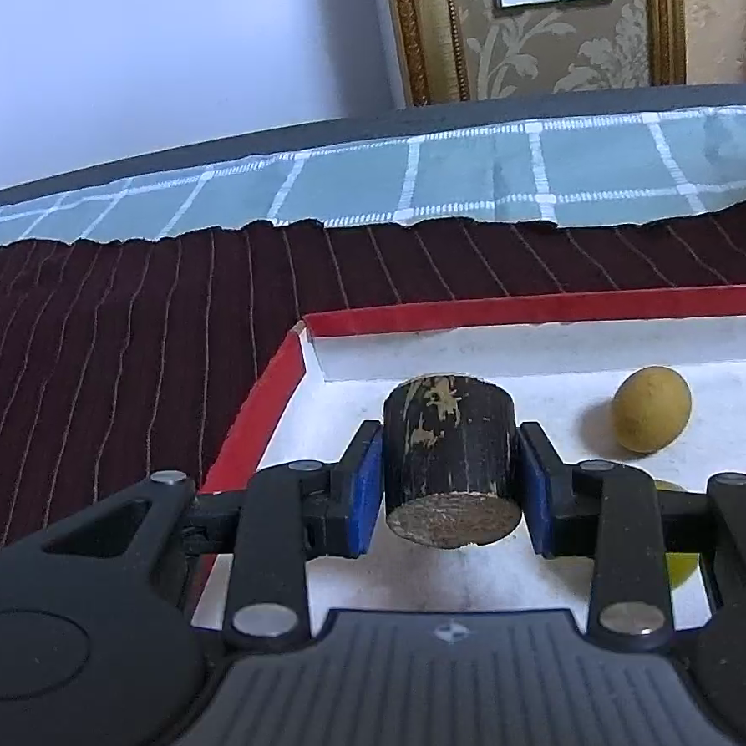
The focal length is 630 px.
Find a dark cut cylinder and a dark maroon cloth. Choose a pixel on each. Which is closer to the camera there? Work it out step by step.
Dark cut cylinder: at (449, 429), depth ≈ 13.4 cm
Dark maroon cloth: at (36, 377), depth ≈ 28.7 cm
Compare the depths: 13.4 < 28.7
Closer: dark cut cylinder
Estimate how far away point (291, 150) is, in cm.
51.2
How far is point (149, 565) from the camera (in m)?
0.067
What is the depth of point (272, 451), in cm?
20.9
